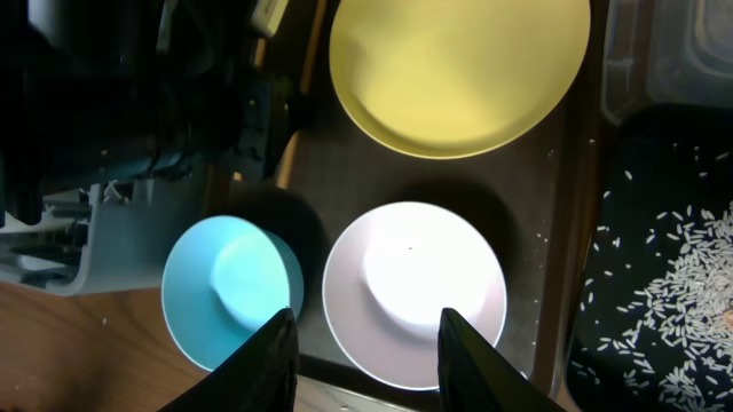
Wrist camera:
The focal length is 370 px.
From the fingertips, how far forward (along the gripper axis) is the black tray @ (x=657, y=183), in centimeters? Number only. 15.2
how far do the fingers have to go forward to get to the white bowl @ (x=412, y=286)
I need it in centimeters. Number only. 15.9
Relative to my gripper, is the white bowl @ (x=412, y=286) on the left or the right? right
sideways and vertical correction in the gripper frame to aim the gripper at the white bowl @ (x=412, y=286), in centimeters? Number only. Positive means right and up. [3.7, -10.3]
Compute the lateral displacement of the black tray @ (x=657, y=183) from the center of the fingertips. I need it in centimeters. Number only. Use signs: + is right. 19.0
